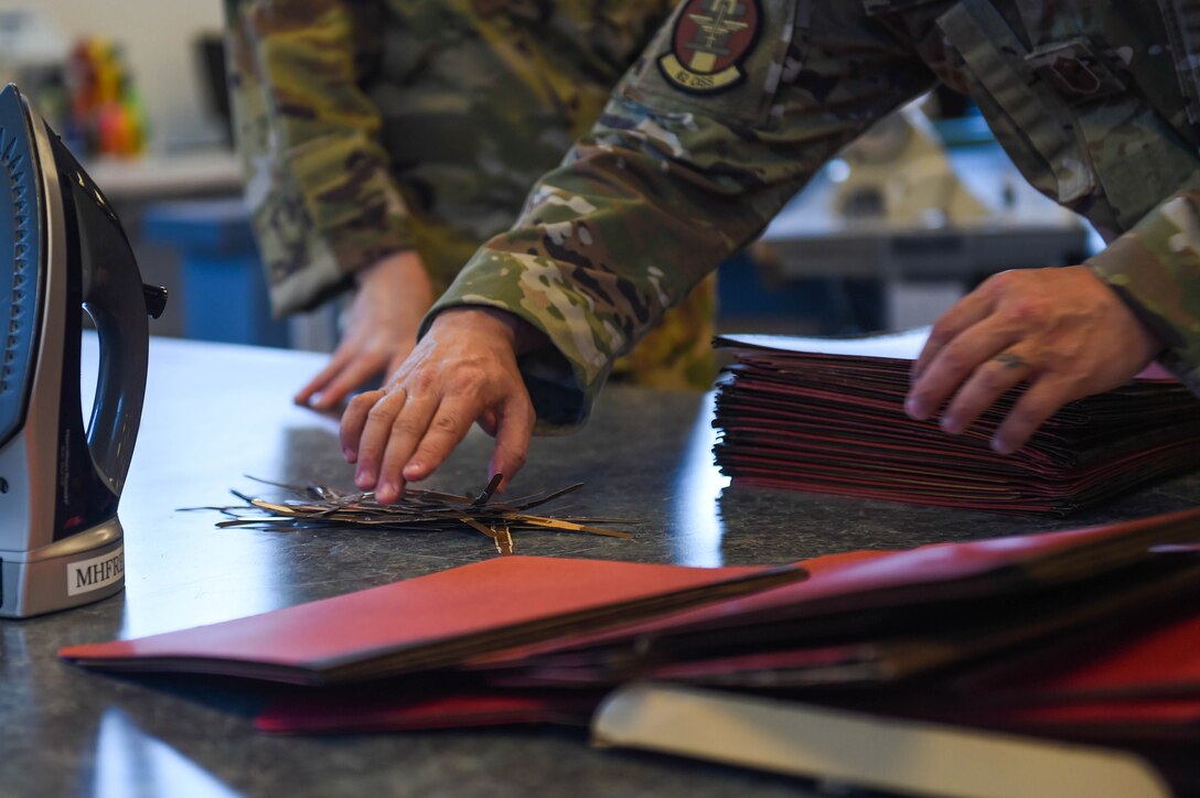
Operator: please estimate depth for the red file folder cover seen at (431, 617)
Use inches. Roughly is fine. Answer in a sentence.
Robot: The red file folder cover seen at (431, 617) appears at a camera distance of 36 in.
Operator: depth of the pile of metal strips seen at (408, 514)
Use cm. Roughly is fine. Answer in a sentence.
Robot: From where the picture was taken, the pile of metal strips seen at (408, 514) is about 116 cm away.
